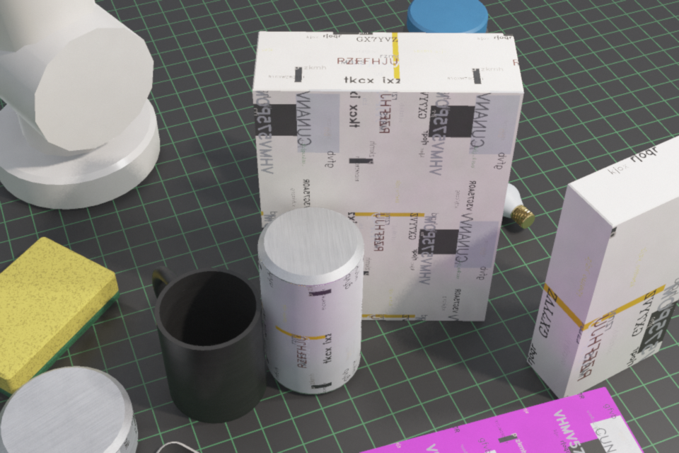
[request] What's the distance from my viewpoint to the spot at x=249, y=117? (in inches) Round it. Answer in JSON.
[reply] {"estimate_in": 35}
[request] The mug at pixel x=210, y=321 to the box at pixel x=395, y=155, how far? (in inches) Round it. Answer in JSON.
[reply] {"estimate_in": 7}
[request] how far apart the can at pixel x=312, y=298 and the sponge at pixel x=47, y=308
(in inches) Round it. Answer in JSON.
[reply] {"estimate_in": 8}
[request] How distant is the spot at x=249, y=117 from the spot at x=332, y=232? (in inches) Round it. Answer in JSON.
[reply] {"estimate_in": 11}
